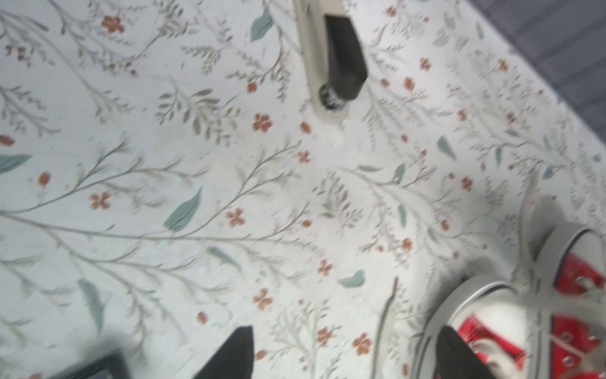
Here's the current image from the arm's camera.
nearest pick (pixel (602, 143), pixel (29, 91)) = Pixel (29, 91)
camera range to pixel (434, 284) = 275mm
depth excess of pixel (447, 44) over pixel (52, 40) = 118mm
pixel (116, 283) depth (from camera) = 210mm
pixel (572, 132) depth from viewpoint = 390mm
